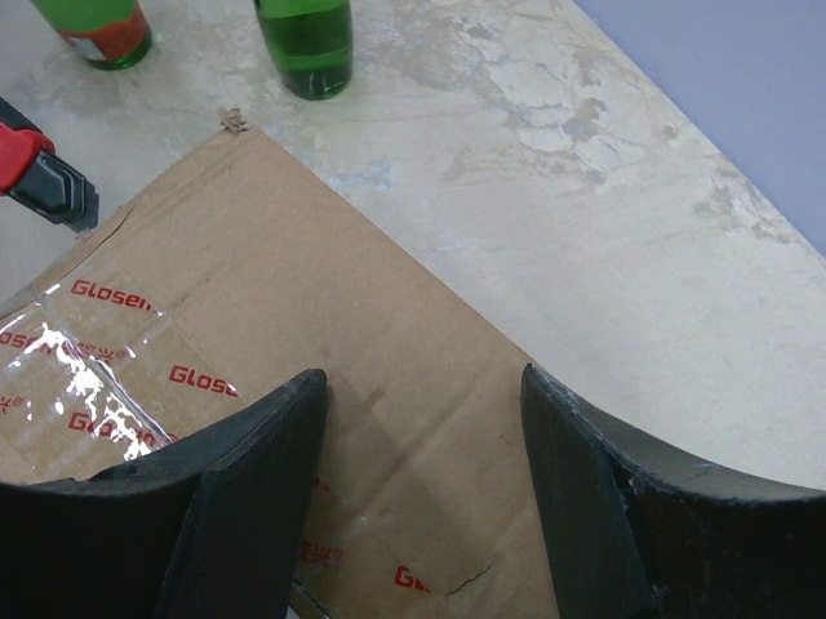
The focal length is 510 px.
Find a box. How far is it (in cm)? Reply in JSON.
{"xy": [236, 277], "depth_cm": 16.0}
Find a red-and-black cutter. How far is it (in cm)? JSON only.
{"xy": [35, 177], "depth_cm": 16.3}
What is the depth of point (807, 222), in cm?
38.0
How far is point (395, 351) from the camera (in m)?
0.15
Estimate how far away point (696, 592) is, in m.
0.06
